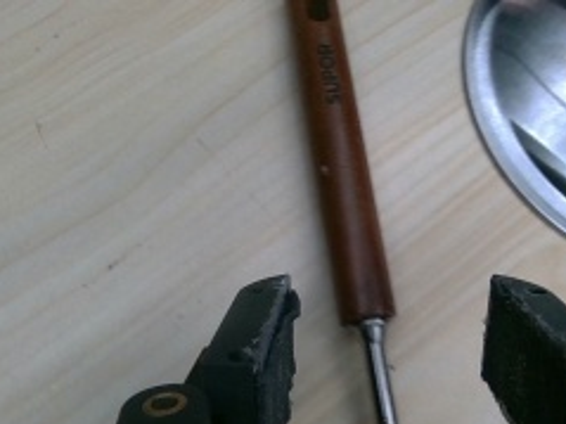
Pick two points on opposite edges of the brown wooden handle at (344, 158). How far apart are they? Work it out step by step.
Actual size ≈ 1.5 cm
Edges: (316, 163), (363, 155)
Size in pixels = √((363 − 316)² + (163 − 155)²) = 48 px
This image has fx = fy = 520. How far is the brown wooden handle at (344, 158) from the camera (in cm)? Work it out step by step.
Distance from the camera = focal length × actual size / size in pixels = 520 × 1.5 / 48 = 16.2 cm
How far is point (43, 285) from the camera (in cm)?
15.3
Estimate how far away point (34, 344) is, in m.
0.149
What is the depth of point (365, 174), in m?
0.163
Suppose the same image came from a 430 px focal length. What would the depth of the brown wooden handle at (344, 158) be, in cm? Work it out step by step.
Distance from the camera = focal length × actual size / size in pixels = 430 × 1.5 / 48 = 13.4 cm
